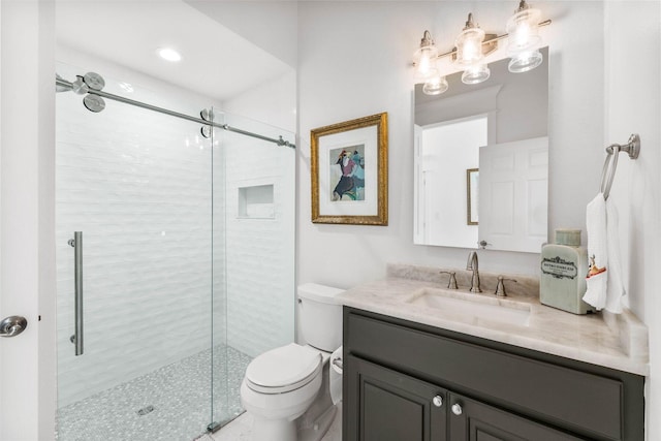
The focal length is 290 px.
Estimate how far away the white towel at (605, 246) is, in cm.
83.9
